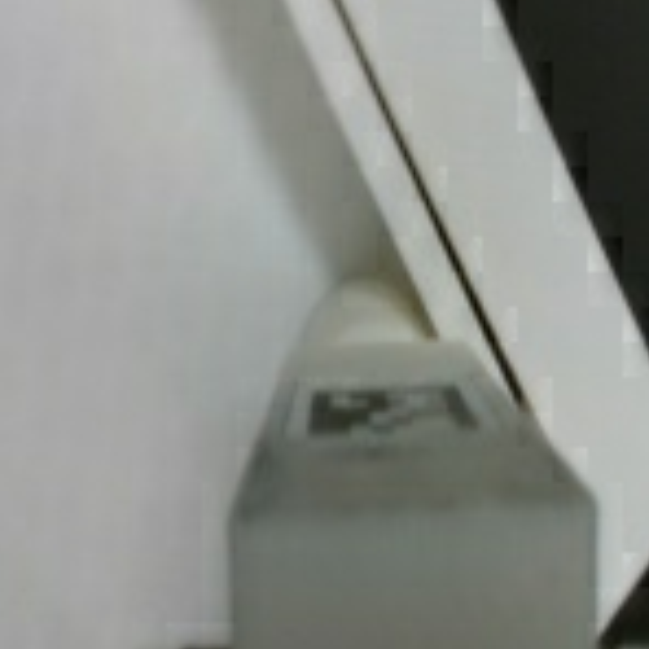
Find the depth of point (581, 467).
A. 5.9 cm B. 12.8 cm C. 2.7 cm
B
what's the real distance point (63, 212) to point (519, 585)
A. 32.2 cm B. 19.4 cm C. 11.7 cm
C
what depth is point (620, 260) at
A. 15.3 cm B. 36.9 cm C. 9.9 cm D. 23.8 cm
A
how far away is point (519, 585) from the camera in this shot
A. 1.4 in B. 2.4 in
B
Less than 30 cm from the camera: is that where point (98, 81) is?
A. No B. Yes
B
